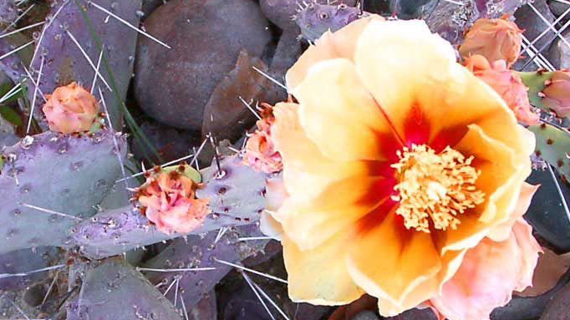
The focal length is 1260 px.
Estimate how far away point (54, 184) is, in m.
0.387
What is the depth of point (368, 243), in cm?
32.5
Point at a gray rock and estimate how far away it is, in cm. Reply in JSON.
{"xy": [195, 53], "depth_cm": 48.8}
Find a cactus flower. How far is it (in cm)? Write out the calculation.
Position in the image: (398, 174)
Endpoints: (353, 23), (445, 317)
Size in pixels = √((445 − 353)² + (317 − 23)²) = 308 px
Real size ≈ 7.7 cm
Distance = focal length × real size / size in pixels = 1260 × 7.7 / 308 = 31.5 cm
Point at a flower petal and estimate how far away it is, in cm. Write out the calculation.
Position in the image: (343, 114)
Endpoints: (308, 70), (379, 160)
Size in pixels = √((379 − 308)² + (160 − 70)²) = 115 px
Real size ≈ 2.8 cm
Distance = focal length × real size / size in pixels = 1260 × 2.8 / 115 = 30.7 cm
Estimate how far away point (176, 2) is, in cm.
49.7
